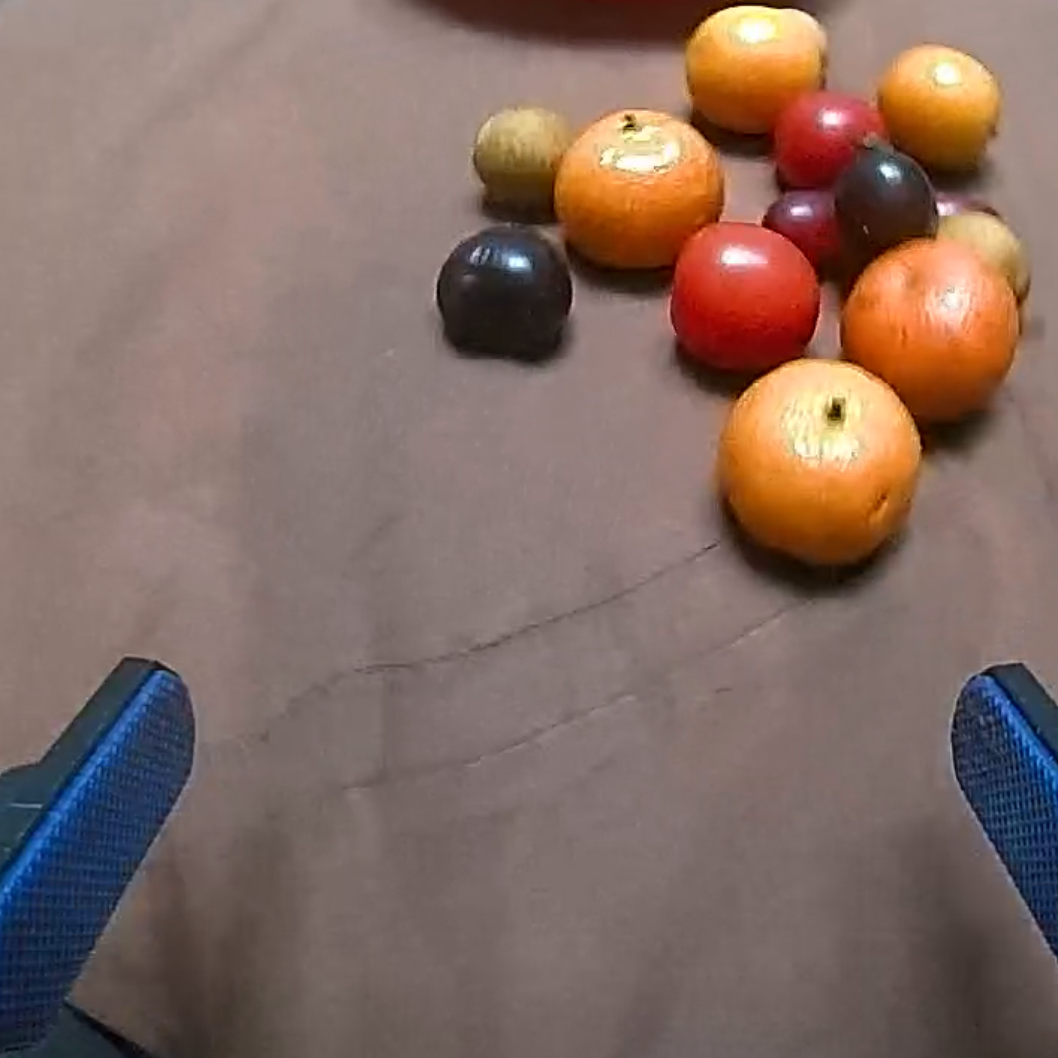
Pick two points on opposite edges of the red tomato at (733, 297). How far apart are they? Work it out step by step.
True size ≈ 3.1 cm
Opposite edges: (671, 297), (819, 297)
Size in pixels = 819 − 671 = 148 px
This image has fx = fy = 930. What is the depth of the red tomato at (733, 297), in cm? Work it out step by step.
Depth = focal length × true size / size in pixels = 930 × 3.1 / 148 = 19.5 cm
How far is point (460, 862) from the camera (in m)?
0.14
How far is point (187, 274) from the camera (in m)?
0.23
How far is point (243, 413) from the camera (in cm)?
19.7
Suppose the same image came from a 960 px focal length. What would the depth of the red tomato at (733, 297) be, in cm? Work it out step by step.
Depth = focal length × true size / size in pixels = 960 × 3.1 / 148 = 20.1 cm
